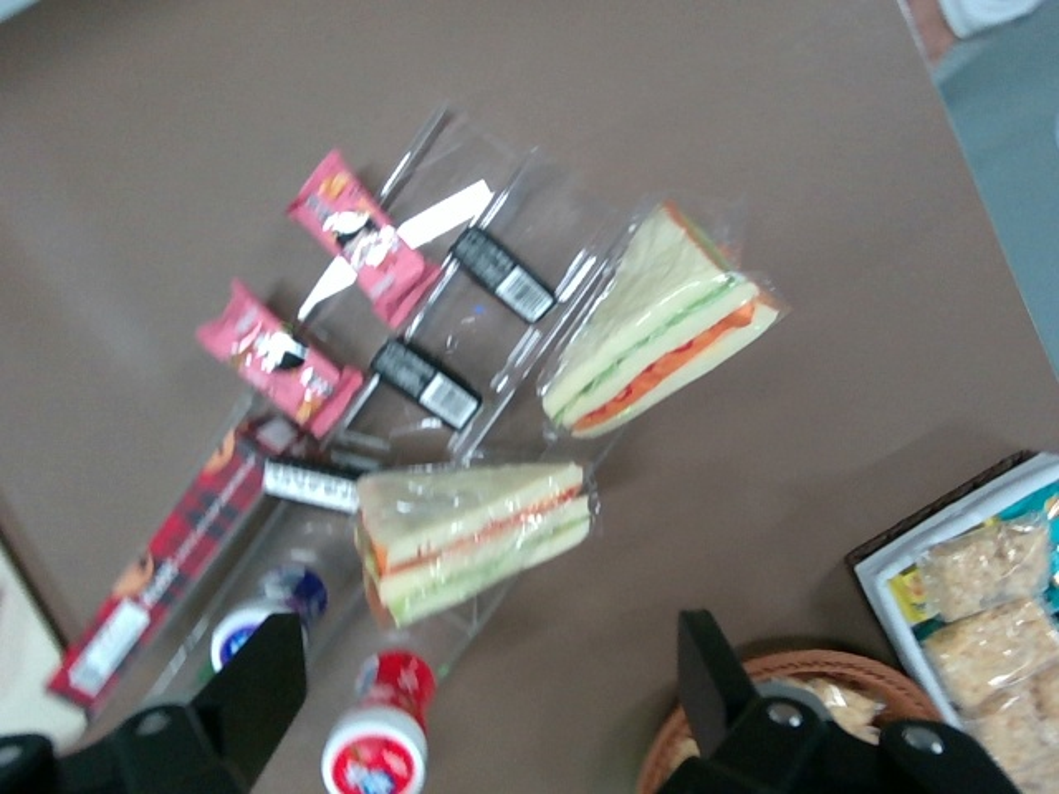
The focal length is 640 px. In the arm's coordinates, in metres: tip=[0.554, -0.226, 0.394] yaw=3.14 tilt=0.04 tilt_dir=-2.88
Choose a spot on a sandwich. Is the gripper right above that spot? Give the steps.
Sandwich: pixel (679, 313)
Going straight down, the gripper lands at: (512, 404)
Offset right in the picture ~ 0.087 m
Offset up in the picture ~ 0.073 m
Picture right, in the arm's axes = (cos(yaw), sin(yaw)) = (cos(3.14), sin(3.14)) = (-1.000, 0.002)
Picture up, in the arm's axes = (-sin(yaw), cos(yaw)) = (-0.002, -1.000)
Move = offset right * picture right + offset up * picture up = 0.087 * (-1.000, 0.002) + 0.073 * (-0.002, -1.000) = (-0.087, -0.073) m
Target = tip + move = (0.554, -0.226) + (-0.087, -0.073) = (0.467, -0.299) m
Length of the move = sqrt((-0.087)**2 + (-0.073)**2) = 0.114 m
Lined up (within 0.02 m)? 0.114 >= 0.02, so no
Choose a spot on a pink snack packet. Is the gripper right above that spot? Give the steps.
Pink snack packet: pixel (340, 214)
Going straight down, the gripper lands at: (512, 404)
Offset right in the picture ~ -0.121 m
Offset up in the picture ~ 0.153 m
Picture right, in the arm's axes = (cos(yaw), sin(yaw)) = (cos(3.14), sin(3.14)) = (-1.000, 0.002)
Picture up, in the arm's axes = (-sin(yaw), cos(yaw)) = (-0.002, -1.000)
Move = offset right * picture right + offset up * picture up = -0.121 * (-1.000, 0.002) + 0.153 * (-0.002, -1.000) = (0.121, -0.153) m
Target = tip + move = (0.554, -0.226) + (0.121, -0.153) = (0.675, -0.379) m
Length of the move = sqrt(0.121**2 + (-0.153)**2) = 0.195 m
Lined up (within 0.02 m)? 0.195 >= 0.02, so no
